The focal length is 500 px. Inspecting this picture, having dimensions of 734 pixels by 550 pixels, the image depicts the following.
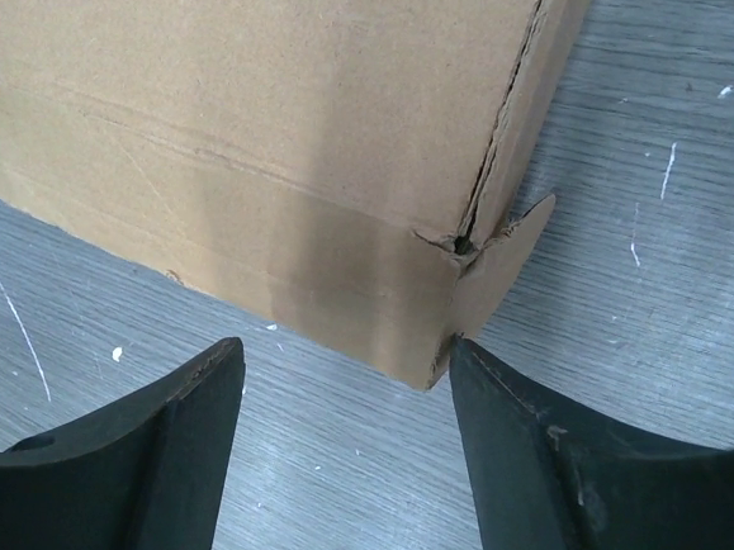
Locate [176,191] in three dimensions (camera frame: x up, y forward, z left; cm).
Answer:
(2.6, 15.1, 5.9)

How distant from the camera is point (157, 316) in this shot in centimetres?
24.1

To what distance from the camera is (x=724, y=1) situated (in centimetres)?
14.2

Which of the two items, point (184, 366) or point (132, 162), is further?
point (132, 162)

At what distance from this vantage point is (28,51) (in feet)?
0.520

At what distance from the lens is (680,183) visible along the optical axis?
0.154 meters

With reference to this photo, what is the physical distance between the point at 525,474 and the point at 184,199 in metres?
0.121

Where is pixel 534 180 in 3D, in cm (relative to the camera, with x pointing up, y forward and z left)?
(3.1, 16.8, -5.6)

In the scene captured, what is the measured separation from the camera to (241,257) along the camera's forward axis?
0.496 feet

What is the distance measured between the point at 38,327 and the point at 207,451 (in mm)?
225

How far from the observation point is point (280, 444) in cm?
22.9

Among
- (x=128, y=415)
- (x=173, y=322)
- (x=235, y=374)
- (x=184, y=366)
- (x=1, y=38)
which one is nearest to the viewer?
(x=128, y=415)

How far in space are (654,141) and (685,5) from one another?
1.46 inches

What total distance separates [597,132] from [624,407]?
0.304 feet

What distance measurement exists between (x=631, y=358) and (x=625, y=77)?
0.089 metres

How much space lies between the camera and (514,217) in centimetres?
17.0

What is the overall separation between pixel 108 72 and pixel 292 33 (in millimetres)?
65

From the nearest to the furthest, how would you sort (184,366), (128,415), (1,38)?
(128,415) < (184,366) < (1,38)

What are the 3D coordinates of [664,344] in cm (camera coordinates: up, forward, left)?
(-2.3, 16.4, -9.7)

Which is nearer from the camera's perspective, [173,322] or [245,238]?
[245,238]

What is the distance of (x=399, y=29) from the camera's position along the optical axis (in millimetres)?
112

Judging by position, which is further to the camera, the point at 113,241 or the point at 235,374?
the point at 113,241

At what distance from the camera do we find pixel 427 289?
12.9 centimetres
